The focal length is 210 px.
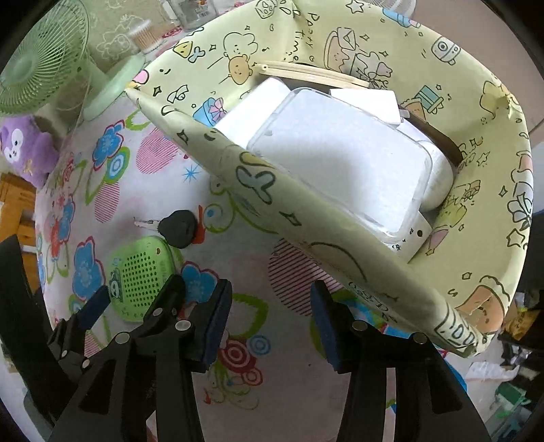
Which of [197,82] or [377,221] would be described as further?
[197,82]

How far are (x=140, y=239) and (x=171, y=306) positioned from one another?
0.262 feet

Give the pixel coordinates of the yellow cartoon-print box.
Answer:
(306,211)

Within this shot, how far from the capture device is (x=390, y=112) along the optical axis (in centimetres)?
9.9

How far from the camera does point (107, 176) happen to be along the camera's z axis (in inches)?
7.81

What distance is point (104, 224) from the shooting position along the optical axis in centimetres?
18.5

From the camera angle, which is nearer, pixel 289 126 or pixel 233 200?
pixel 289 126

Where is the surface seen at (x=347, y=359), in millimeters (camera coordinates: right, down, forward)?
(28, 45, 61)

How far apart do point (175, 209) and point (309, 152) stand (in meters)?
0.129

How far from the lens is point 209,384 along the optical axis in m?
0.138

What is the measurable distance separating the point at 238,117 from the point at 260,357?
168 mm

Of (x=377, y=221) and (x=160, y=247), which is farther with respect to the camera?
(x=160, y=247)

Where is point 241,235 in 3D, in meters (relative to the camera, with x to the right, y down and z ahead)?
(-0.021, 0.002, 0.154)

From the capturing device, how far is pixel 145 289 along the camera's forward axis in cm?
15.2

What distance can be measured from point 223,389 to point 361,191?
175 millimetres

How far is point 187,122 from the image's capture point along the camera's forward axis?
0.204 ft

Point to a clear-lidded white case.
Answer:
(343, 163)

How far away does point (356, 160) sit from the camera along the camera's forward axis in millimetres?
84

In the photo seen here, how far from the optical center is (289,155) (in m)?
0.090
